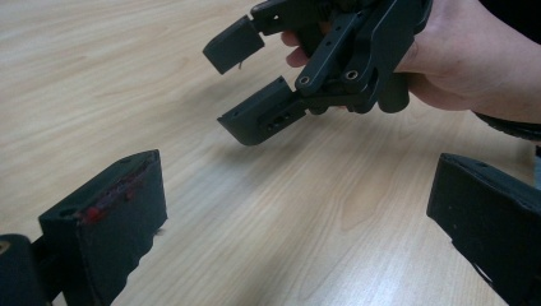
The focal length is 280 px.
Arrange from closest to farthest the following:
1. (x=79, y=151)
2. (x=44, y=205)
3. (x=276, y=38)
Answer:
(x=44, y=205), (x=79, y=151), (x=276, y=38)

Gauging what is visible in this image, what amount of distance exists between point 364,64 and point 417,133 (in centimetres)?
19.7

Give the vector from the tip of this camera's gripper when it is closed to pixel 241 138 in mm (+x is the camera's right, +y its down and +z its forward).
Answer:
(-24, -15, 29)

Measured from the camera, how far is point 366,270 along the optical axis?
0.18 m

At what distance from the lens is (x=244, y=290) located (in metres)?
0.16

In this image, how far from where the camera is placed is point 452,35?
0.14 meters

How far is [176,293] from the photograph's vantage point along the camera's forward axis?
0.15 meters

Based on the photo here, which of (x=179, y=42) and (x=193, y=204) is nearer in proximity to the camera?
(x=193, y=204)

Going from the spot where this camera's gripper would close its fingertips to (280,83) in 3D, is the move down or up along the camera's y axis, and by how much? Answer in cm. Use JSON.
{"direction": "up", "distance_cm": 4.0}

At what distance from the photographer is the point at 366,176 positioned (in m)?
0.23

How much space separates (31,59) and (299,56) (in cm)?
24.7

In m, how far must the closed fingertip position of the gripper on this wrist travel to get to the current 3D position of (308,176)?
0.11

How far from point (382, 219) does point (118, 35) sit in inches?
12.62

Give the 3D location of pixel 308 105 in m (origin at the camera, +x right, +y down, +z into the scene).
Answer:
(0.018, -0.023, 0.131)

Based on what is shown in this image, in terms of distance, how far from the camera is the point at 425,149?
0.878ft

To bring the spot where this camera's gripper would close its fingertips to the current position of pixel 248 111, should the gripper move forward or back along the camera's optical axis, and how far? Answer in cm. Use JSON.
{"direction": "forward", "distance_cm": 2.0}

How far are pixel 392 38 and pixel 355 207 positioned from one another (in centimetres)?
12.6

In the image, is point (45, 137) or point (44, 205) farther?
point (45, 137)

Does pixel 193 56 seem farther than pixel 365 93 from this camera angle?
Yes

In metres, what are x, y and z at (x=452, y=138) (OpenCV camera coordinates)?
(0.189, -0.016, 0.286)

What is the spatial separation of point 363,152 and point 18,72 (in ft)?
1.02

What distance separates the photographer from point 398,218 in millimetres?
212

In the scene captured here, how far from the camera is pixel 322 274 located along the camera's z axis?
175 millimetres

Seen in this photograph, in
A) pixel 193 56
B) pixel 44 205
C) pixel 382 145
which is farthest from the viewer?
pixel 193 56

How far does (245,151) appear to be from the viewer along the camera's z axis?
0.23m

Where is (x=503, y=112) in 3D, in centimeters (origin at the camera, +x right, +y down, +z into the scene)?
(16.0, -2.8, 18.8)
